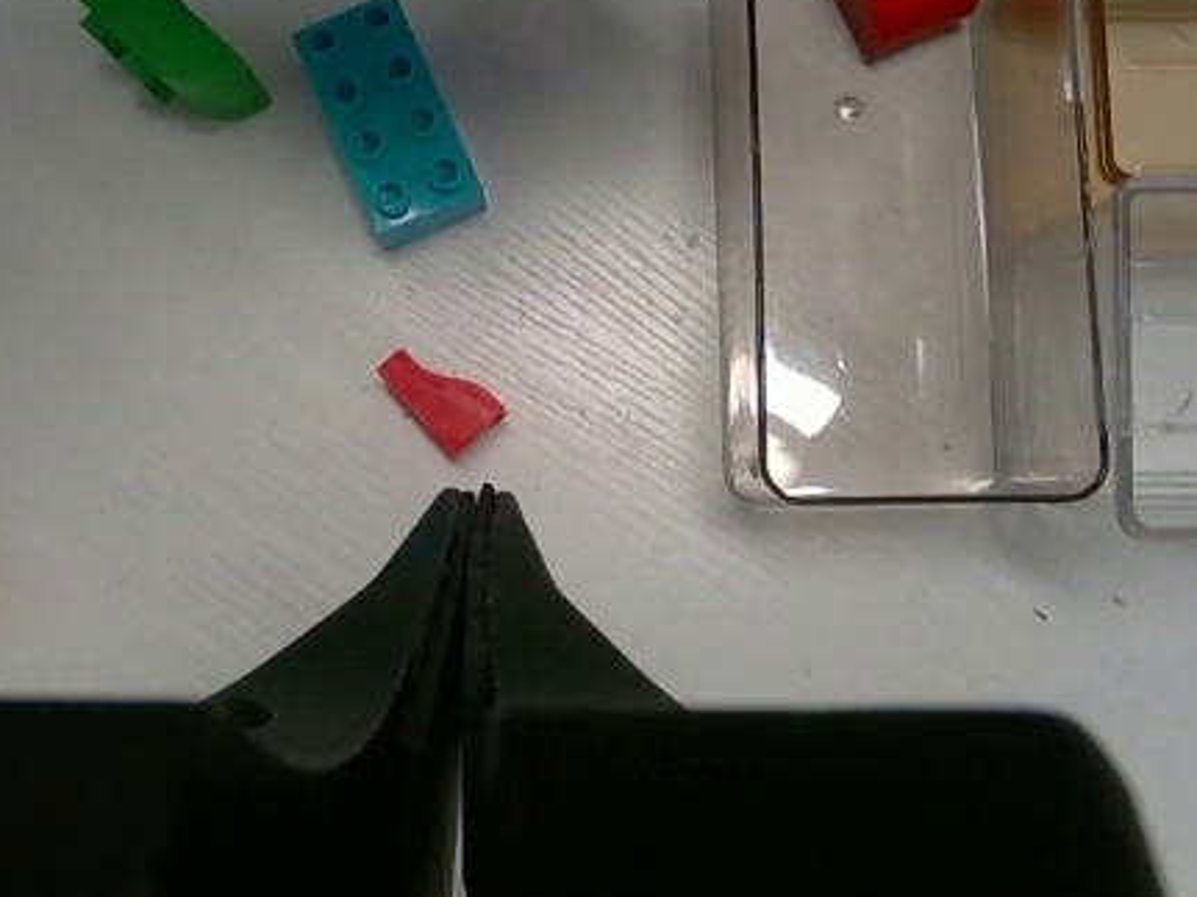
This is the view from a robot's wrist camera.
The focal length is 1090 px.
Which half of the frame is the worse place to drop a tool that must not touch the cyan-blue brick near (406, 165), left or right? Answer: left
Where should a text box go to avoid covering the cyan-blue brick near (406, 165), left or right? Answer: right
